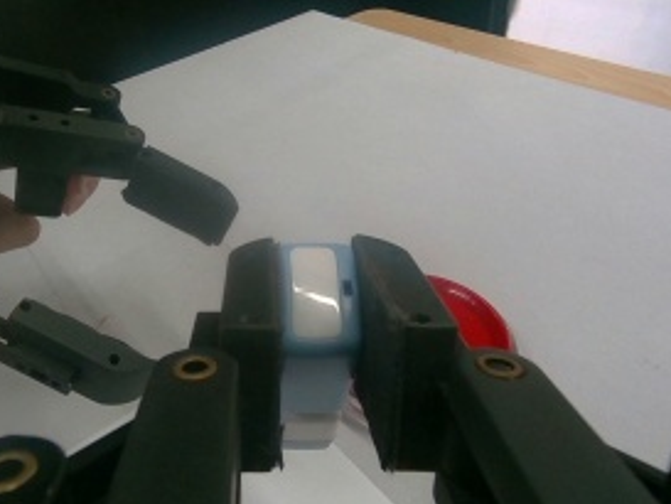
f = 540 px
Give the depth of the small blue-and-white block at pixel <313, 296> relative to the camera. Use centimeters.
roughly 9.3 cm
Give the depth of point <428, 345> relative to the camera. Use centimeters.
roughly 7.6 cm
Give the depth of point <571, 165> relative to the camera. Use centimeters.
roughly 34.1 cm
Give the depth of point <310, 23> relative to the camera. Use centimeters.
roughly 56.4 cm
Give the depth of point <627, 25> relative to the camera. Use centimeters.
roughly 146.6 cm
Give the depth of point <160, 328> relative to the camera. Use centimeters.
roughly 25.3 cm
